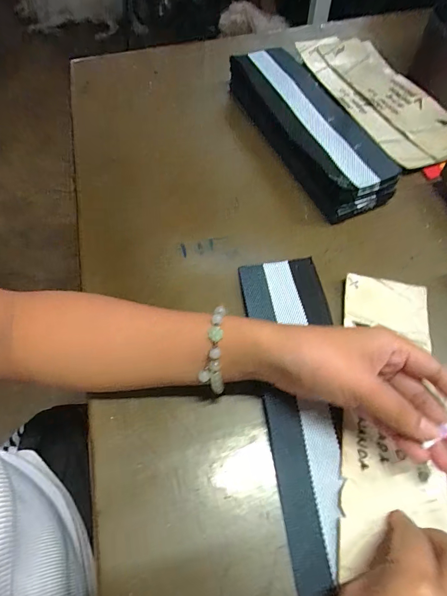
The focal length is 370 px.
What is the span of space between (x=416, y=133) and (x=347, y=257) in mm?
213

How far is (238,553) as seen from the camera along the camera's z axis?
24.7cm

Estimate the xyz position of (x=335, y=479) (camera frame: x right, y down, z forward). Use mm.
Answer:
(80, 130, 262)

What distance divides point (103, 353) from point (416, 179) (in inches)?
15.27

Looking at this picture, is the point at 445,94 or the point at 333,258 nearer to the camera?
the point at 333,258

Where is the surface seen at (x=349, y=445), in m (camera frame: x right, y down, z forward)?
(0.094, 0.110, 0.273)

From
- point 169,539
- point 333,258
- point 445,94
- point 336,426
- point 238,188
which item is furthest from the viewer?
point 445,94

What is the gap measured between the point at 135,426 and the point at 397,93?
0.520 metres

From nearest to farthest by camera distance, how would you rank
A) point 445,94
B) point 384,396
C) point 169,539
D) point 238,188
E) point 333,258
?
point 384,396
point 169,539
point 333,258
point 238,188
point 445,94

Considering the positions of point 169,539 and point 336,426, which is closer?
point 169,539

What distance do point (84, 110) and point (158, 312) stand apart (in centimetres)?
48.9

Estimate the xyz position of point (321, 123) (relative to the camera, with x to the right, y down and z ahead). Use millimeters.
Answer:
(107, -190, 398)

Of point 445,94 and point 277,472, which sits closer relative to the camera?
point 277,472

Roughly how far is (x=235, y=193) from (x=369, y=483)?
30.7 cm

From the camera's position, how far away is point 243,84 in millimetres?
473

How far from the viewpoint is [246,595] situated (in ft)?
0.771

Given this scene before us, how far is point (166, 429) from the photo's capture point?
28.9cm

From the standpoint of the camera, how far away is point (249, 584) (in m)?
0.238

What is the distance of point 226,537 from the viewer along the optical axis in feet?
0.827

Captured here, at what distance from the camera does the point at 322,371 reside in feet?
0.752

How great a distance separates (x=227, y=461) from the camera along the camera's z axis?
278 millimetres

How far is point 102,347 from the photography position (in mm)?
263

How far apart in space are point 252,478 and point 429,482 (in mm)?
127
